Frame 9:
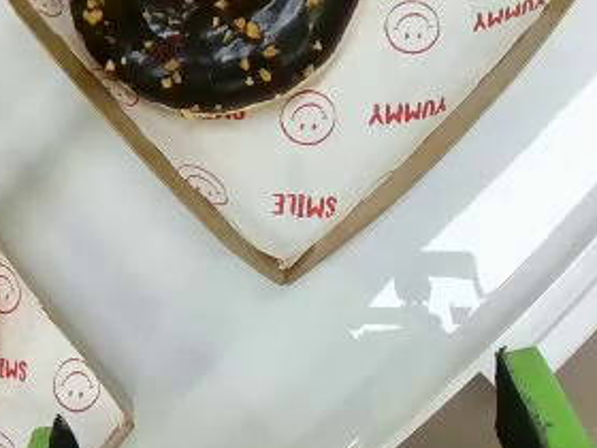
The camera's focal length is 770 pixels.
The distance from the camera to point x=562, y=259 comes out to 0.227m.
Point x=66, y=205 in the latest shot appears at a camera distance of 0.247m.
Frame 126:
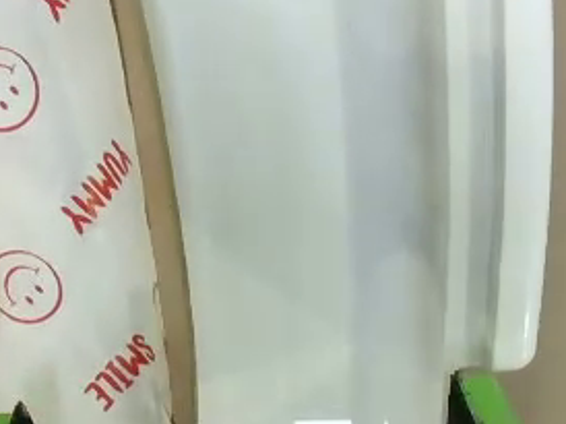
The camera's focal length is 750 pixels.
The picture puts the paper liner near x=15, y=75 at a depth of 0.135m.
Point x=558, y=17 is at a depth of 0.146m.
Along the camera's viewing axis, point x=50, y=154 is 0.142m out.
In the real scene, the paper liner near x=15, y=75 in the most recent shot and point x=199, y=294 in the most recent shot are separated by 0.058m, point to point.
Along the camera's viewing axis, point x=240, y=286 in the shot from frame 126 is 0.155m out.
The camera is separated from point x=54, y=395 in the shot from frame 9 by 0.237m.
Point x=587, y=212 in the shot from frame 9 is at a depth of 0.229m.
